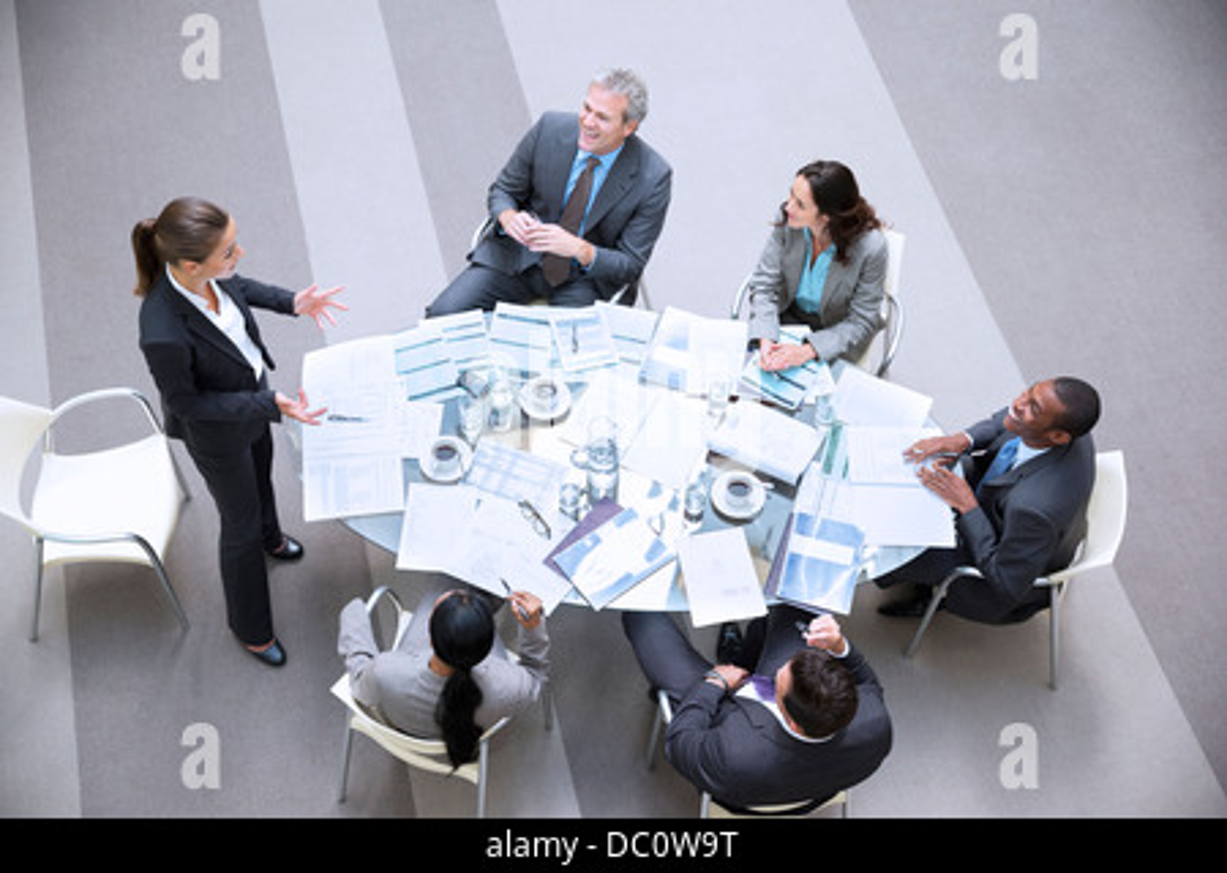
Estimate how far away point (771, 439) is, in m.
3.38
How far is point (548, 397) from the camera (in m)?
3.41
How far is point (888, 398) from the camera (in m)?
3.55
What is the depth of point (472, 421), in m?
3.33
